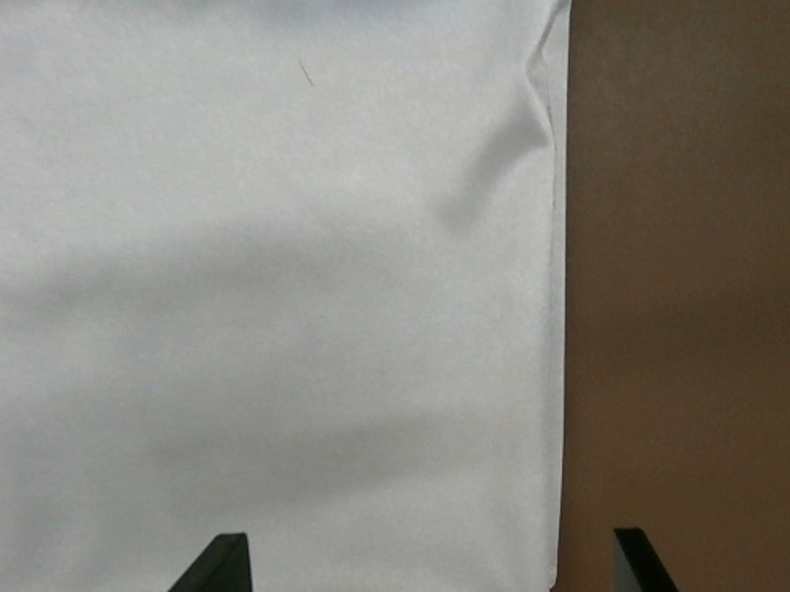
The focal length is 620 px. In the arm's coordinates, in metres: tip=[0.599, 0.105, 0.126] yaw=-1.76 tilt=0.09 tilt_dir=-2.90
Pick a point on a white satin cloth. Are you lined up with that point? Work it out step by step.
White satin cloth: at (265, 174)
Spot straight below the gripper: (437, 390)
Error right in the picture ≈ -0.072 m
Error up in the picture ≈ 0.099 m
Picture right, in the arm's axes = (cos(yaw), sin(yaw)) = (cos(-1.76), sin(-1.76)) = (-0.188, -0.982)
Picture up, in the arm's axes = (-sin(yaw), cos(yaw)) = (0.982, -0.188)
Move = error right × picture right + error up × picture up = -0.072 × (-0.188, -0.982) + 0.099 × (0.982, -0.188) = (0.111, 0.052) m
Target = tip + move = (0.599, 0.105) + (0.111, 0.052) = (0.710, 0.157) m
Length of the move = √(0.111² + 0.052²) = 0.123 m
Lined up (within 0.02 m)? 0.123 ≥ 0.02, so no
